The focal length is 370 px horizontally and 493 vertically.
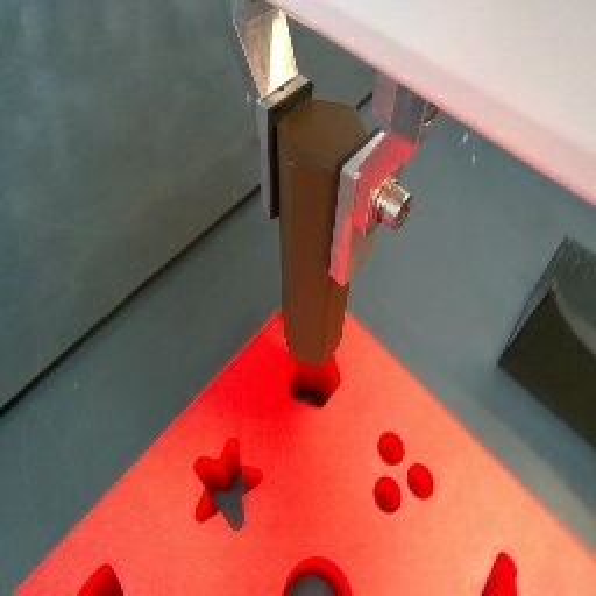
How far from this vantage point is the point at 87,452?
25.4 centimetres

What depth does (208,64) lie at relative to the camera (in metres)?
0.336

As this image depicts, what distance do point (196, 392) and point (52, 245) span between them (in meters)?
0.137

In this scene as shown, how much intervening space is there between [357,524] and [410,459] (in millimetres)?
42

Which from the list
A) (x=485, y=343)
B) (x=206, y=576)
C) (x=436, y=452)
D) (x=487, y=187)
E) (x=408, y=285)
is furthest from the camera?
(x=487, y=187)

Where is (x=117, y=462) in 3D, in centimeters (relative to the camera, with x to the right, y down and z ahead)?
(-12.0, 8.4, 25.1)

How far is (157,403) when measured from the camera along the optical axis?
271 mm

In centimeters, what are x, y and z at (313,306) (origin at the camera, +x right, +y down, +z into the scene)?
(1.0, 0.2, 16.2)

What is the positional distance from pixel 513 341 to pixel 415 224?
0.421 feet

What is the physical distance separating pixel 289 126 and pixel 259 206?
24.5 cm

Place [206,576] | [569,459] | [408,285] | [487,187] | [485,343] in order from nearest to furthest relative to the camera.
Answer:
[206,576]
[569,459]
[485,343]
[408,285]
[487,187]

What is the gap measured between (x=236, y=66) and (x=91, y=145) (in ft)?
0.480

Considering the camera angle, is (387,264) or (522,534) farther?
(387,264)

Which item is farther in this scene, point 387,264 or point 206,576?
point 387,264

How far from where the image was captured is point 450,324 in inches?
12.19

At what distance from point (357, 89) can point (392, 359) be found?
1.029 ft

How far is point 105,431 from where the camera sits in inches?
10.27

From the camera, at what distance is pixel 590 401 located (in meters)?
0.249

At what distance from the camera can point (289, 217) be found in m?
0.138

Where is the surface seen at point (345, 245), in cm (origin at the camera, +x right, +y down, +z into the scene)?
(2.0, -1.5, 13.1)

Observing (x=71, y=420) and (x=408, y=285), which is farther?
(x=408, y=285)

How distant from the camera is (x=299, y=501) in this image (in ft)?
0.640

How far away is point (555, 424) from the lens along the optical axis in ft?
0.887
